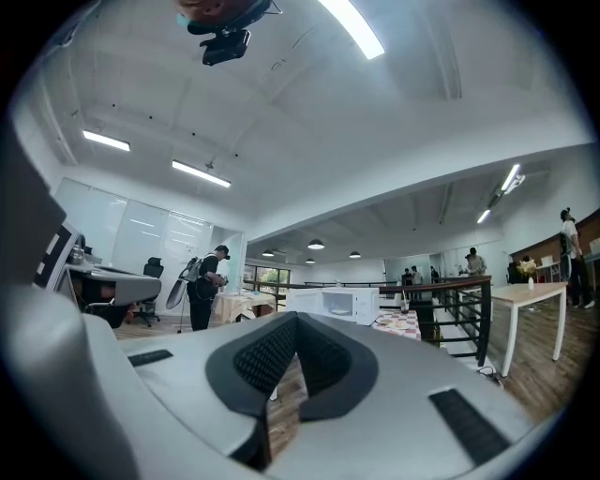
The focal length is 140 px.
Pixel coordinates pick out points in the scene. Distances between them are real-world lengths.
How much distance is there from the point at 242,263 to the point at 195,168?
2630mm

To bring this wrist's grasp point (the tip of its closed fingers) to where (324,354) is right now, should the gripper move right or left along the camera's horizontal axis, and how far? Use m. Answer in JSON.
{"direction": "right", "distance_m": 0.022}

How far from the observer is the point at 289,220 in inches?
109.01

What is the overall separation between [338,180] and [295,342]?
2.33 metres

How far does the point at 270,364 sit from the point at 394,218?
14.755 feet

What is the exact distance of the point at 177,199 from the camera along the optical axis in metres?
2.64

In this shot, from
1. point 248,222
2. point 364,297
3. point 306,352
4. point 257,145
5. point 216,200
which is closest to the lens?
point 306,352

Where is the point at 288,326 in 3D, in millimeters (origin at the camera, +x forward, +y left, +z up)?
(92, 8, -63)

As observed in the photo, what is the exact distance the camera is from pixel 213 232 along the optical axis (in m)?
3.41

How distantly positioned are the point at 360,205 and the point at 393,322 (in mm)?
1520

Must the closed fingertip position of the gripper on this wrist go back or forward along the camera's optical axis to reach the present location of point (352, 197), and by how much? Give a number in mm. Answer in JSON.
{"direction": "forward", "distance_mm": 1781}

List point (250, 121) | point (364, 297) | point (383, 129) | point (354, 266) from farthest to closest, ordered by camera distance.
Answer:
point (354, 266) → point (250, 121) → point (383, 129) → point (364, 297)

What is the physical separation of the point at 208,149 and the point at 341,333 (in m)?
3.48

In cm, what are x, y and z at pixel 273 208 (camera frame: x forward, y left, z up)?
(329.5, 63.1, 70.2)

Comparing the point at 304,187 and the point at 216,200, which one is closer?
the point at 304,187

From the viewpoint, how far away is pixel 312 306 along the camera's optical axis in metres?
1.09

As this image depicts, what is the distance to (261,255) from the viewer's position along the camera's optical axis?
567.1 centimetres

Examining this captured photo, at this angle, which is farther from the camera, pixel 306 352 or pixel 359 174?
pixel 359 174

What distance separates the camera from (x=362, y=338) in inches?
2.44

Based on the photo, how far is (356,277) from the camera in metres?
4.66

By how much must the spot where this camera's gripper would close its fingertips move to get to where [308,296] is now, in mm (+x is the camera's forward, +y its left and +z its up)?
(959, -78, -407)

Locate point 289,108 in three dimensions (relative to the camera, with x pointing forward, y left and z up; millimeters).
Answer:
(1762, 167, 2035)

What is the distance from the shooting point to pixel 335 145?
227.5 cm

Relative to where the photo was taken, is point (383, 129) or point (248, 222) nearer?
point (383, 129)

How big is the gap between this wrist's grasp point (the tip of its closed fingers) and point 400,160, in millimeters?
2143

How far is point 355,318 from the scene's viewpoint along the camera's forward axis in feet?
2.92

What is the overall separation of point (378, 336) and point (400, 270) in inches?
206.90
